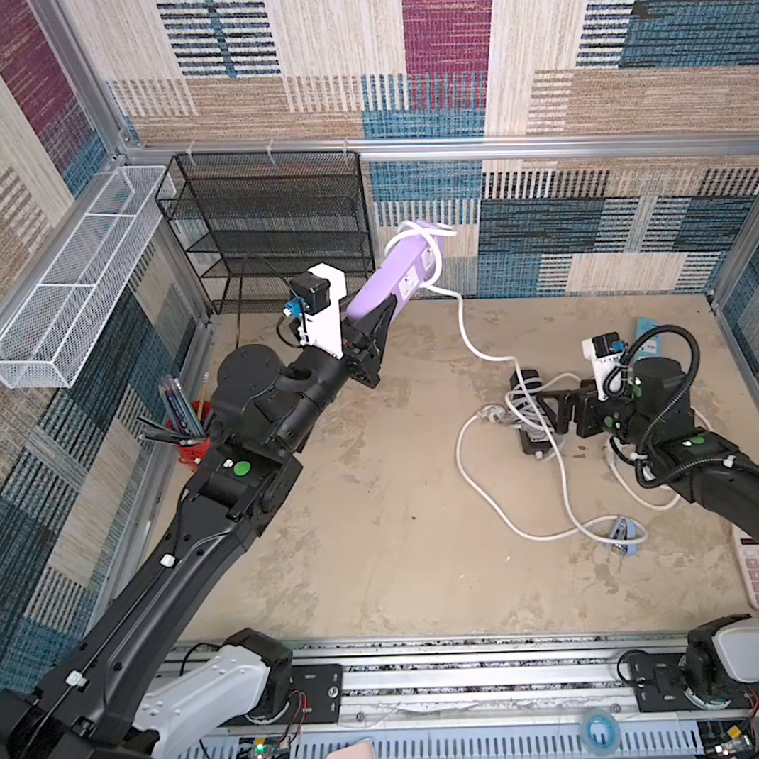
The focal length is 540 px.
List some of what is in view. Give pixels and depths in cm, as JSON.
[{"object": "black wire shelf rack", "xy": [238, 215], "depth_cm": 108.4}, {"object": "pens in red cup", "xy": [184, 418], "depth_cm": 91.4}, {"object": "blue binder clip", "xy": [623, 535], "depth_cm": 87.0}]
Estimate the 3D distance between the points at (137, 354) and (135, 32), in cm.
53.6
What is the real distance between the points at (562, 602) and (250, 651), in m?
0.456
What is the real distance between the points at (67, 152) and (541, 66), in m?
0.754
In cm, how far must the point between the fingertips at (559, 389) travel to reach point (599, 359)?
11.5
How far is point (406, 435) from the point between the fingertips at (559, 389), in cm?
31.6
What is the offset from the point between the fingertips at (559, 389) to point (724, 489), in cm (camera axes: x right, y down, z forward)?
11.2, 8.8, -29.2
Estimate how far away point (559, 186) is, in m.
1.054
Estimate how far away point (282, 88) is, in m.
0.881
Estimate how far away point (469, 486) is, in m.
0.931
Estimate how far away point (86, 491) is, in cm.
85.8
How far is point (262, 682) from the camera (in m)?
0.632
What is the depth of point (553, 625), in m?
0.809
